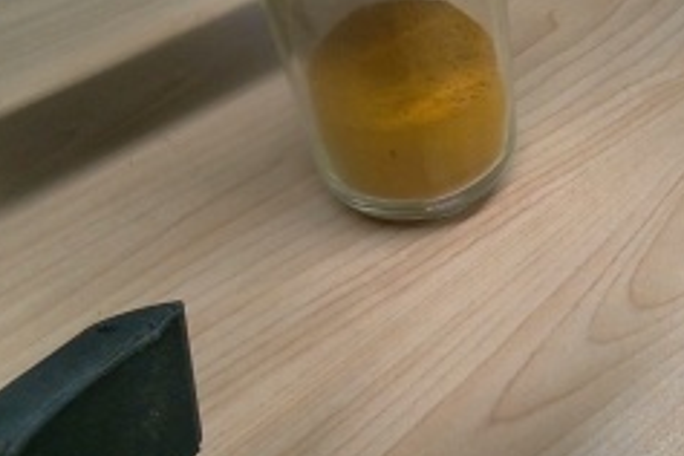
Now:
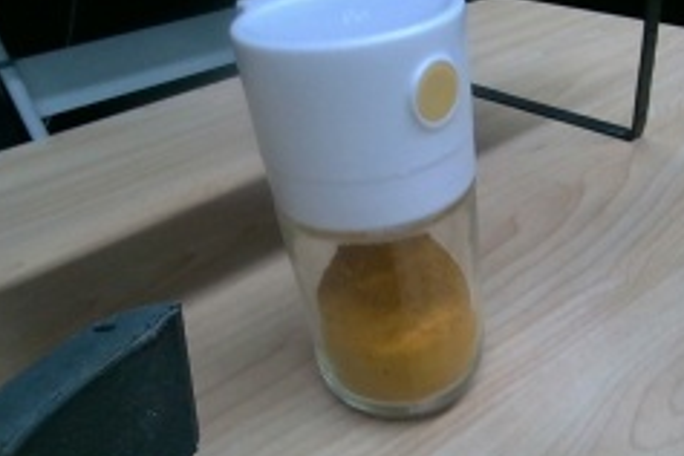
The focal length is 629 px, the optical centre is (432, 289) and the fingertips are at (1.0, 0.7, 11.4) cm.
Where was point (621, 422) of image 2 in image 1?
out of view
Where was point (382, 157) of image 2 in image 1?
out of view
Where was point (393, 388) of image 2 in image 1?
[404, 177]
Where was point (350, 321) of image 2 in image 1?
[347, 96]
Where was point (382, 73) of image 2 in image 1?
out of view
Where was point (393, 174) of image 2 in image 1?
out of view
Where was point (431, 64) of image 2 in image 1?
out of view
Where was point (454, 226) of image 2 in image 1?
out of view
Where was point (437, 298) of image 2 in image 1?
[455, 64]
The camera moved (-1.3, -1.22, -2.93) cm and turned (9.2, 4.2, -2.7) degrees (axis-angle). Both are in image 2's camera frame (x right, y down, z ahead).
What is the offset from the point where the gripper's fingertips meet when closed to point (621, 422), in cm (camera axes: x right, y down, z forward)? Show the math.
In image 1: out of view, so can't triangulate
Estimated depth ~ 27.8 cm
Right of the camera = (x - centre x) * depth / focal length = (621 - 432) * 27.8 / 629 = 8.4 cm
Down from the camera = (y - centre y) * depth / focal length = (422 - 289) * 27.8 / 629 = 5.9 cm
Offset = (right, down, depth) - fingertips = (8.4, 5.9, 27.8) - (1.0, 0.7, 11.4) = (7.4, 5.2, 16.4) cm
Would closing now pinch that exact spot? no
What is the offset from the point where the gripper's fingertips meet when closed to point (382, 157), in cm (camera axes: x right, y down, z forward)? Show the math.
In image 1: out of view, so can't triangulate
Estimated depth ~ 19.7 cm
Right of the camera = (x - centre x) * depth / focal length = (382 - 432) * 19.7 / 629 = -1.6 cm
Down from the camera = (y - centre y) * depth / focal length = (157 - 289) * 19.7 / 629 = -4.1 cm
Offset = (right, down, depth) - fingertips = (-1.6, -4.1, 19.7) - (1.0, 0.7, 11.4) = (-2.6, -4.8, 8.3) cm
Would closing now pinch that exact spot? no
